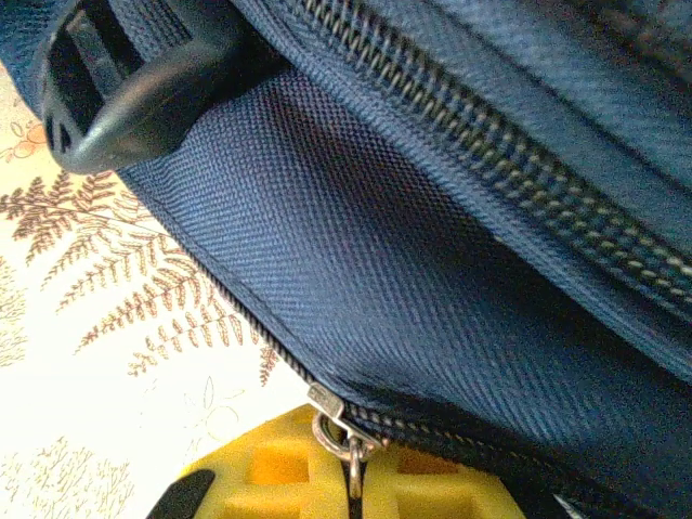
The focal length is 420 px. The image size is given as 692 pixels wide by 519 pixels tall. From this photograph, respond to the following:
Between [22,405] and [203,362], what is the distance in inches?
2.38

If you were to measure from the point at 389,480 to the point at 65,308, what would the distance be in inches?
5.61

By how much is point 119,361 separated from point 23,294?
4.9 cm

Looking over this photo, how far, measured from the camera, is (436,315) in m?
0.068

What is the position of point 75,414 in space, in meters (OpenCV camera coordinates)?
(-0.088, 0.050, 0.136)

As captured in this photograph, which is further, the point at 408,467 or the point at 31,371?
the point at 31,371

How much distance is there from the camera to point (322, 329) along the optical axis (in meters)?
0.075

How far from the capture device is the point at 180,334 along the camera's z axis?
0.146 metres

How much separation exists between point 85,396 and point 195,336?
0.040 meters

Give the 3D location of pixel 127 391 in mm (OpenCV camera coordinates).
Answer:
(-72, 44, 139)

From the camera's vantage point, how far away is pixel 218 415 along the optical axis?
0.440 ft

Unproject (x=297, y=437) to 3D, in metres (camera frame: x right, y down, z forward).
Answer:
(-0.008, 0.031, 0.073)

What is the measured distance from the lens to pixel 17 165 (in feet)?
0.595

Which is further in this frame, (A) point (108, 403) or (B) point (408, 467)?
(A) point (108, 403)

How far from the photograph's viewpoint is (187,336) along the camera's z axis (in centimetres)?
14.5

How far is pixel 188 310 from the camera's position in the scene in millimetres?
149

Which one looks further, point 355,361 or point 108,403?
point 108,403

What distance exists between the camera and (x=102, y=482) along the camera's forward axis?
0.127m

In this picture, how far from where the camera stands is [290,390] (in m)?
0.136

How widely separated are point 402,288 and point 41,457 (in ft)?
0.440

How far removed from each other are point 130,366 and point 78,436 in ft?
0.082
